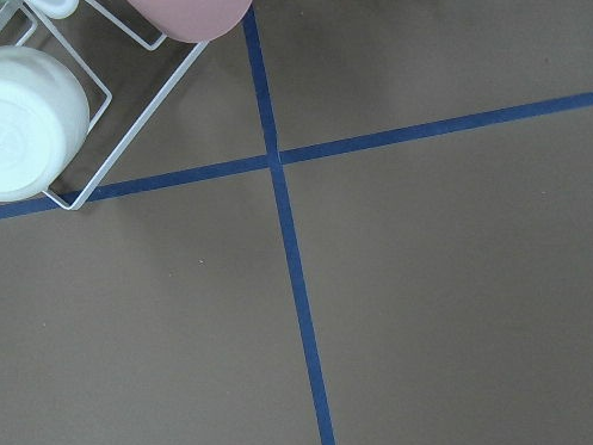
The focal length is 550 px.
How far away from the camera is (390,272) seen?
0.406 m

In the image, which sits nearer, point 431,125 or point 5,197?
point 5,197

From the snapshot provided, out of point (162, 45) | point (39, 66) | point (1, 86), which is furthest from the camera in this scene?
point (162, 45)

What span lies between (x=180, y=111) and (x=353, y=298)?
0.610 feet

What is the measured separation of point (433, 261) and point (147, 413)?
238 millimetres

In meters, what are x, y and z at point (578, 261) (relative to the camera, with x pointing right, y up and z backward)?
(0.201, -0.028, -0.409)

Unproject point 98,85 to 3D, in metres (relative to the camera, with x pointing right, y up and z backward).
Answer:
(-0.132, 0.092, -0.366)

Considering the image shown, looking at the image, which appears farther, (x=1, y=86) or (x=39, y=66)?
(x=39, y=66)

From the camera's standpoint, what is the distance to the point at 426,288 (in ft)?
1.335

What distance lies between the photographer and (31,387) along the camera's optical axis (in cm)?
40.1

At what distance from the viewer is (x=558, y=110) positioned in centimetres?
40.8

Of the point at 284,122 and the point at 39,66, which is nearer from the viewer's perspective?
the point at 39,66

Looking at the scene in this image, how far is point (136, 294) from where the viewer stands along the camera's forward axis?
1.321ft

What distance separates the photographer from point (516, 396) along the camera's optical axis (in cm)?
40.9

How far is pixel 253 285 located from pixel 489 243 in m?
0.173

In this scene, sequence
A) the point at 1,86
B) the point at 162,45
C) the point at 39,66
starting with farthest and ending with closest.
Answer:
the point at 162,45
the point at 39,66
the point at 1,86

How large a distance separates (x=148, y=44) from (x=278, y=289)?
20.1 centimetres

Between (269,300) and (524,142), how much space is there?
8.47 inches

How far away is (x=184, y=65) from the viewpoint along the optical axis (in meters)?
0.397

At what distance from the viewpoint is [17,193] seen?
0.838ft

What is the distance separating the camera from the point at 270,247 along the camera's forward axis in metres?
0.405

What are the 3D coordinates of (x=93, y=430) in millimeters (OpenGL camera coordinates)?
(-151, -155, -403)

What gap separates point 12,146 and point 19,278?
0.186m
